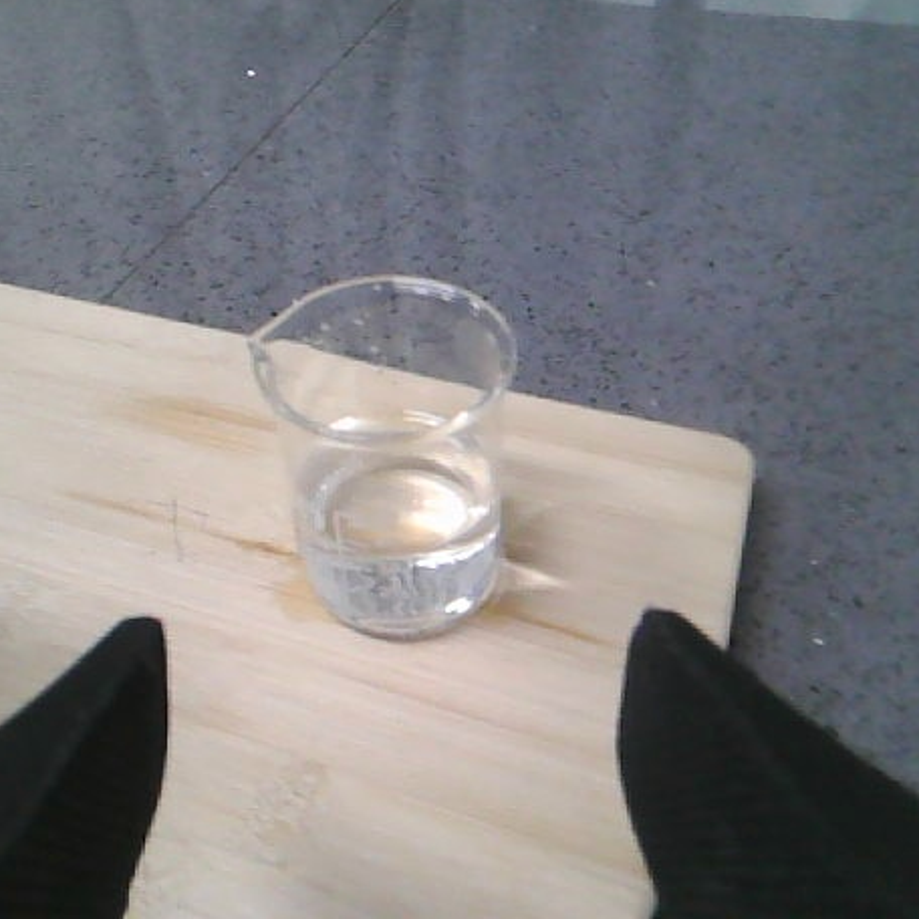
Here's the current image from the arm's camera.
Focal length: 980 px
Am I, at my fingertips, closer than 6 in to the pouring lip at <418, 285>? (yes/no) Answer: Yes.
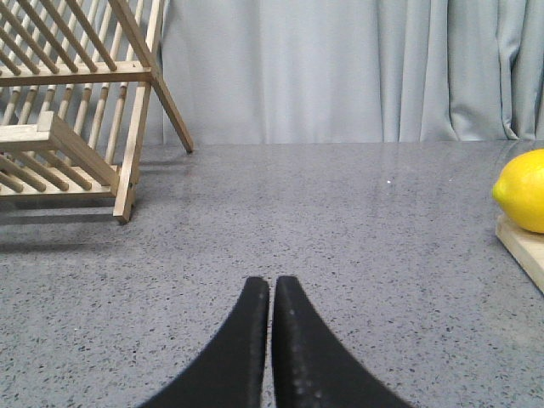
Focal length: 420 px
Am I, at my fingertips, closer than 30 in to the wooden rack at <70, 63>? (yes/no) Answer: Yes.
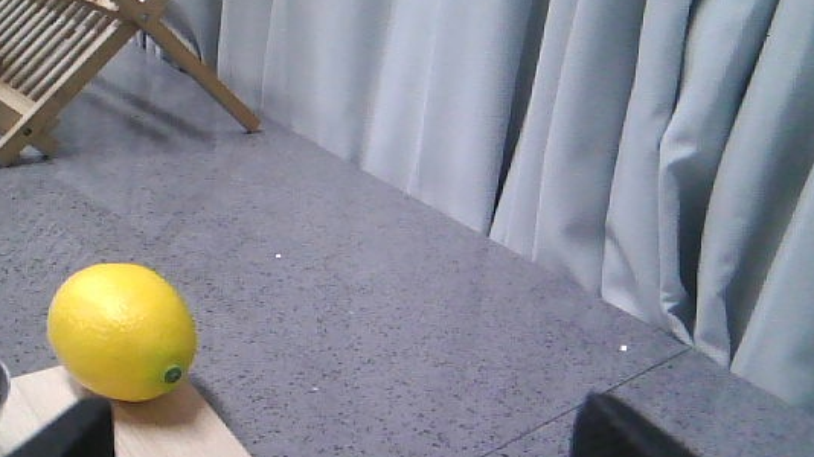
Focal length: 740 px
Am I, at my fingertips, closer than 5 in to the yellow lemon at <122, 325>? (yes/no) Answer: No.
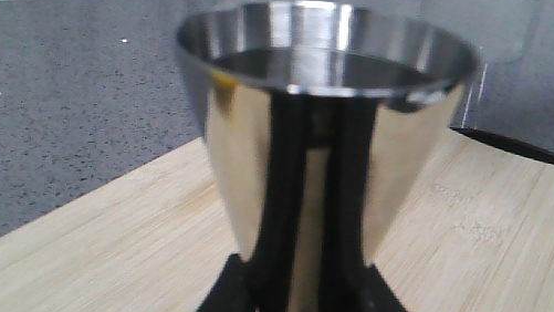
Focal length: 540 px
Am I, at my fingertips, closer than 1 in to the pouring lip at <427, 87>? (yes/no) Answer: No.
